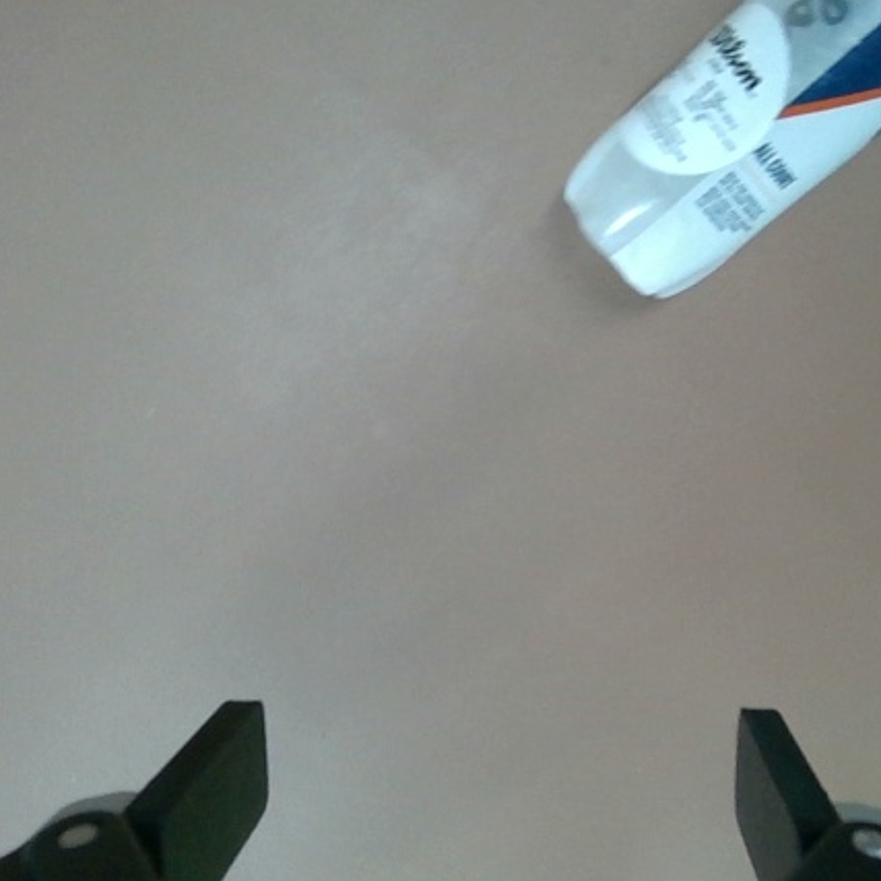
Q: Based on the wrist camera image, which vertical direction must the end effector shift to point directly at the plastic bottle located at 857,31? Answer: up
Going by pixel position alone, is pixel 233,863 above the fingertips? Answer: no
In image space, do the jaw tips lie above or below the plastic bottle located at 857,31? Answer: below
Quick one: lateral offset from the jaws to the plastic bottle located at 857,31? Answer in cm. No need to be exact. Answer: 12cm to the right
